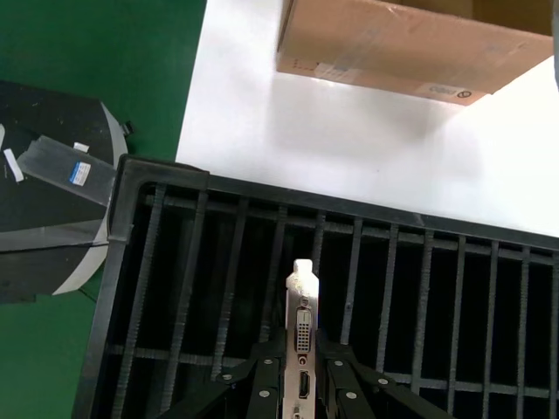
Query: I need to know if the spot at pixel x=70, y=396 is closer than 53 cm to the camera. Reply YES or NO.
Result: NO
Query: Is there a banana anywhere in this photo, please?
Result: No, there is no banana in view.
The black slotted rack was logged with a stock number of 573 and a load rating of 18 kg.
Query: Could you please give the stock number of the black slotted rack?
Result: 573
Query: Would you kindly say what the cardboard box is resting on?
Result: The cardboard box is on a white surface.
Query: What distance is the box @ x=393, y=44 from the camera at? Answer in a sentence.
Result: The distance between the lens and the box @ x=393, y=44 is 39.0 cm.
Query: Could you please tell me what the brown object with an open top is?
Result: A cardboard box
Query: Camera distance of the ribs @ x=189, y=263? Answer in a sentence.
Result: The ribs @ x=189, y=263 lie at roughly 29.9 cm from the camera.
